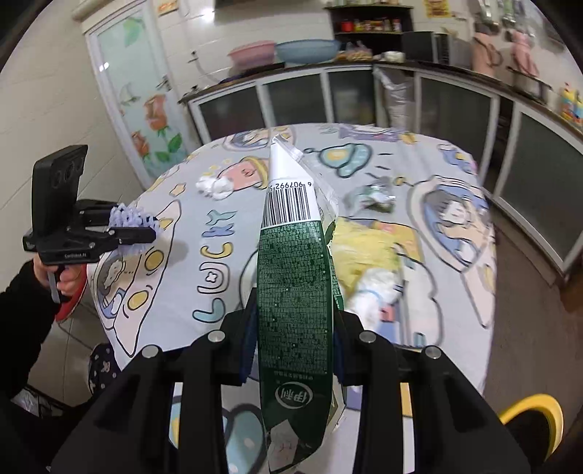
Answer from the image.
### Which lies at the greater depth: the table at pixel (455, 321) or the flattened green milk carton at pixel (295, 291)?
The table

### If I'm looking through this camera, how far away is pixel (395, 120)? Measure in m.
1.422 m

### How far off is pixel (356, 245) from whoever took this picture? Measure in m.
0.265 m

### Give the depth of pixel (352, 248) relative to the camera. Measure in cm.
26.1 cm

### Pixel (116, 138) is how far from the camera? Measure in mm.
1458 mm

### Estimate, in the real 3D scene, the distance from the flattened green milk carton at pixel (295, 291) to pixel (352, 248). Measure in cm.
18.2 cm

